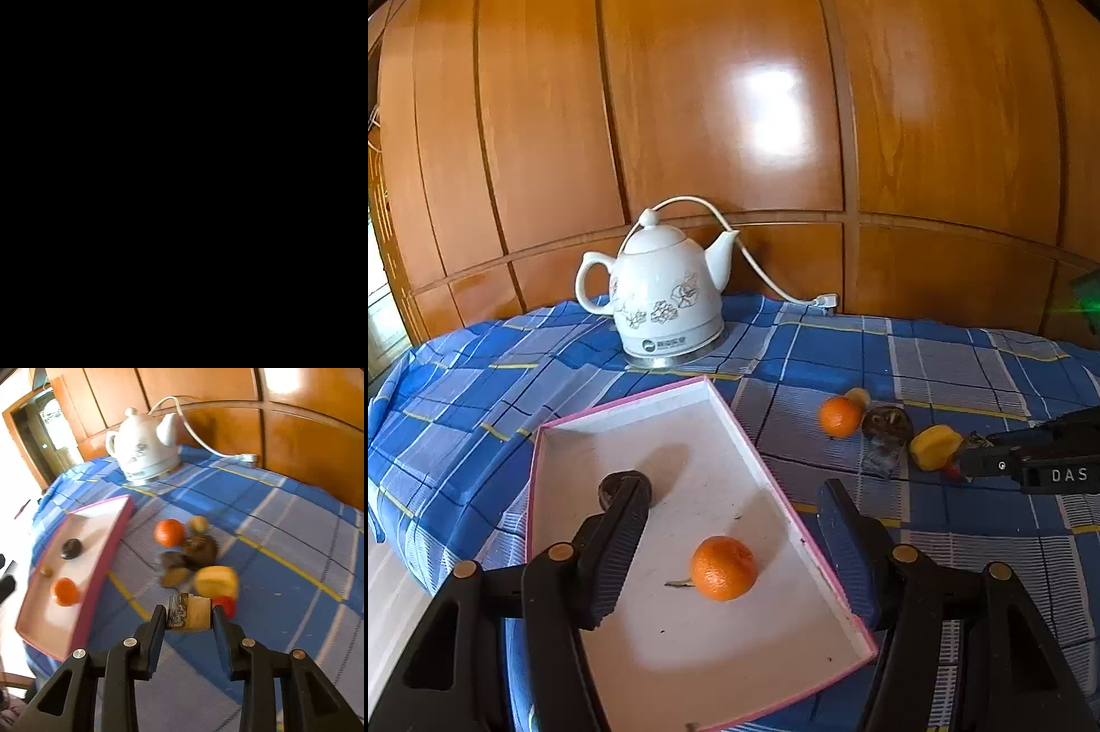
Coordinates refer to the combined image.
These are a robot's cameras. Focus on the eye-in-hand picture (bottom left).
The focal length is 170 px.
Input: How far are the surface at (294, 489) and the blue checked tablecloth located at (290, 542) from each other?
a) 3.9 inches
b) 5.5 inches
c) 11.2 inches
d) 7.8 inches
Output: b
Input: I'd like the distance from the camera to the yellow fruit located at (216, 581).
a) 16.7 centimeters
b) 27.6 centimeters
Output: a
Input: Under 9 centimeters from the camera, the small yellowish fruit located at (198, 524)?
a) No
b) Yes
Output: a
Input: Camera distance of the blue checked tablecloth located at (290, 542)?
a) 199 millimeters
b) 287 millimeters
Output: a
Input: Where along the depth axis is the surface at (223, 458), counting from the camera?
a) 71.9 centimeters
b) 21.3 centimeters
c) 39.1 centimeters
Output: c
